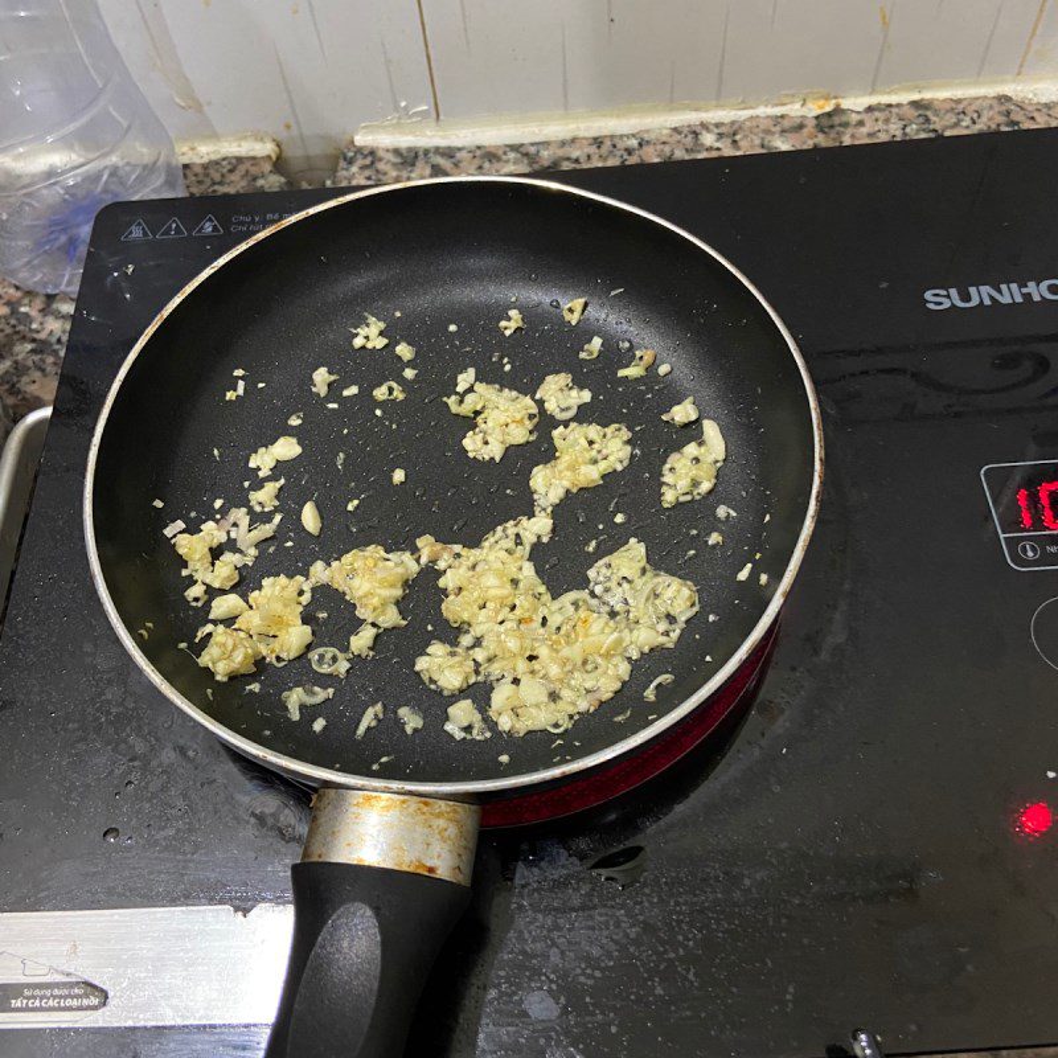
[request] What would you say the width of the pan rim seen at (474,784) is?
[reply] 7.7 inches.
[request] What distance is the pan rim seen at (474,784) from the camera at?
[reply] 14.5 inches.
